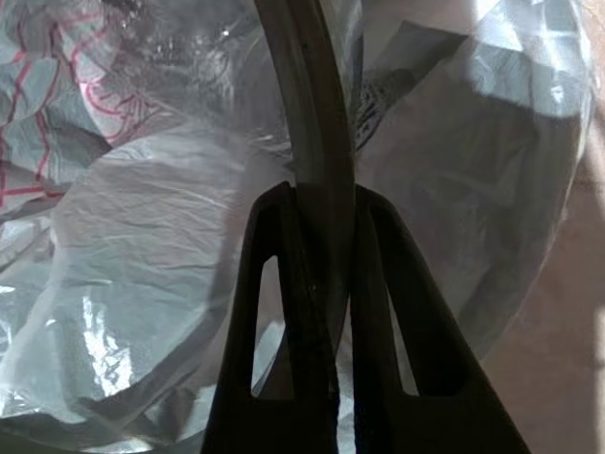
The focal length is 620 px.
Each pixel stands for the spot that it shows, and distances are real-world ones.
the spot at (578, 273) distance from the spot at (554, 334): 2.3 inches.
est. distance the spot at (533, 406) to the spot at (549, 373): 1.5 inches.
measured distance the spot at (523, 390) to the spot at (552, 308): 3.3 inches.
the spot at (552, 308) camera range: 19.8 inches.
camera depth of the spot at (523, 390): 21.3 inches.
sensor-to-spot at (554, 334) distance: 20.2 inches.
